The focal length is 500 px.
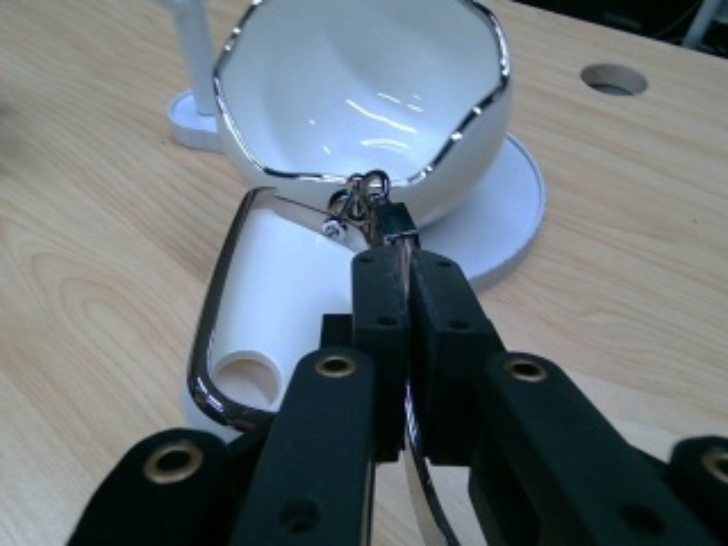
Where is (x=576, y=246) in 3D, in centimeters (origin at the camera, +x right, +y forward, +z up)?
(11.5, 26.8, 1.4)

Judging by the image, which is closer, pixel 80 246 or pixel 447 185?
pixel 447 185

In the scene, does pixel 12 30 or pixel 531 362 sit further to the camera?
pixel 12 30

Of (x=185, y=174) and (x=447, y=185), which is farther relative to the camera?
(x=185, y=174)

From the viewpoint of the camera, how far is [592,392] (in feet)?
0.701

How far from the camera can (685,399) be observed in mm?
212

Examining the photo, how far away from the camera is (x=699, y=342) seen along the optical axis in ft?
0.754

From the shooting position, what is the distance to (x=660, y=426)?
20.4 centimetres

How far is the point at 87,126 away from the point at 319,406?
0.363 meters

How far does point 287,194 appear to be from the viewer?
8.02 inches

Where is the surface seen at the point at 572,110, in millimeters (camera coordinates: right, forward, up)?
(149, 354, 117)

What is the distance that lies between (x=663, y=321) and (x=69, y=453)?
0.889 feet

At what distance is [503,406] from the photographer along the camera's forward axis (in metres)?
0.066

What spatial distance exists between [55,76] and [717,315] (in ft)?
1.585

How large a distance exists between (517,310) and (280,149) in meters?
0.150

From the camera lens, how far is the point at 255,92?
10.22 inches

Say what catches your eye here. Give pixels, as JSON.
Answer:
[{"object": "small metal clasp", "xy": [369, 199]}]

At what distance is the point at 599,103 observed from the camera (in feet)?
1.179
